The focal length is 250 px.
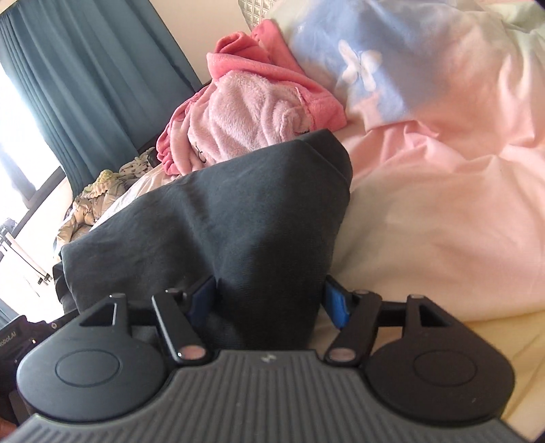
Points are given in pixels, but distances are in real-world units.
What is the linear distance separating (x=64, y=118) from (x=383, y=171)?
1.84 meters

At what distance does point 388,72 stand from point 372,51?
0.03 metres

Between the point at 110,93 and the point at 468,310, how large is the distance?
6.404 ft

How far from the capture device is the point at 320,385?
0.148ft

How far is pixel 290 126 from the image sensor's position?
30.0 centimetres

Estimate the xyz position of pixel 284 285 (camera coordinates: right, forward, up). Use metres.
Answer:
(0.008, 0.117, -0.031)

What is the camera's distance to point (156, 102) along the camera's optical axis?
1.58m

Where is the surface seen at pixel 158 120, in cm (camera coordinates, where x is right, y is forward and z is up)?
(-78.4, 162.8, 71.5)

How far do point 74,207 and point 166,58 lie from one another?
1.25m

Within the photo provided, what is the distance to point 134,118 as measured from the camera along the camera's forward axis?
59.56 inches

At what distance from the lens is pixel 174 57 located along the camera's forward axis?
1.53 meters

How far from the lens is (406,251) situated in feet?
0.51

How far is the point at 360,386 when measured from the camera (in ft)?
0.14

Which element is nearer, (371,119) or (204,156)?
(371,119)

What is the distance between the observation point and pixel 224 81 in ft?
1.14

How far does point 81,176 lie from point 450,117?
6.013ft

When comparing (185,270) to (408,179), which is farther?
(408,179)

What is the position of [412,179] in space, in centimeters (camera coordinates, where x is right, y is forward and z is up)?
(12.8, 19.6, 3.5)

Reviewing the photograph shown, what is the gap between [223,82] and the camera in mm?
350

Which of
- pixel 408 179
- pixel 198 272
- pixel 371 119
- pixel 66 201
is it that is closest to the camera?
pixel 198 272

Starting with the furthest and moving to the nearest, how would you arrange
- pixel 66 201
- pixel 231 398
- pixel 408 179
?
pixel 66 201 → pixel 408 179 → pixel 231 398

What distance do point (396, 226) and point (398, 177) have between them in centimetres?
5.8

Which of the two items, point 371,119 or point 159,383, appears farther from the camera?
point 371,119
